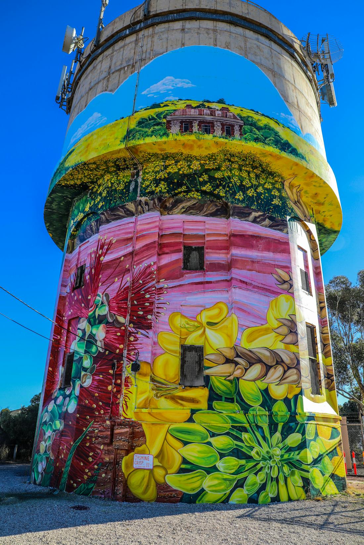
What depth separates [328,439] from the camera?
46.6 feet

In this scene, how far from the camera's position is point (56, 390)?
15.8 meters

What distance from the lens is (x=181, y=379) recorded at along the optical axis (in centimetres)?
1357

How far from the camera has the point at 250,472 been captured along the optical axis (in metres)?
12.5

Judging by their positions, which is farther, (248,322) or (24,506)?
(248,322)

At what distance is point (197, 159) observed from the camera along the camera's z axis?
51.5 feet

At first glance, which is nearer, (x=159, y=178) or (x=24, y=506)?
(x=24, y=506)

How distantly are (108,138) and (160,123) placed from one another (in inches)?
80.1

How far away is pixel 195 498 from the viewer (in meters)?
12.1

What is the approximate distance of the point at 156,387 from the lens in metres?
13.3

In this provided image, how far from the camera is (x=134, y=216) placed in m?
15.5

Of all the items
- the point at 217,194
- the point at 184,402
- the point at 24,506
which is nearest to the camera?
the point at 24,506

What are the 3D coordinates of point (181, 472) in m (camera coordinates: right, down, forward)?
(-0.02, 5.71, 12.27)

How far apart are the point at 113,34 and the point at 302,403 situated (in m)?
17.1

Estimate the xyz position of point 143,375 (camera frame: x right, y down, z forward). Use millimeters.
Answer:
(-1188, 3204, 13352)

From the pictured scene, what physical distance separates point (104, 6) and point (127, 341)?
16812 mm

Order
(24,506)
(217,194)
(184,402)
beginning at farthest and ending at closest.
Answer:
(217,194), (184,402), (24,506)

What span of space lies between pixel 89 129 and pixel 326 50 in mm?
12954

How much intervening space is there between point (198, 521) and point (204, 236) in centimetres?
890

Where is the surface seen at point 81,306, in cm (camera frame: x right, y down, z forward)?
(-373, 125, 1599)

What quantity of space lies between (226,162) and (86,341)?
8.19 meters

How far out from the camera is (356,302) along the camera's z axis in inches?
1334

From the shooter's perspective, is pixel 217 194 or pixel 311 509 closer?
pixel 311 509
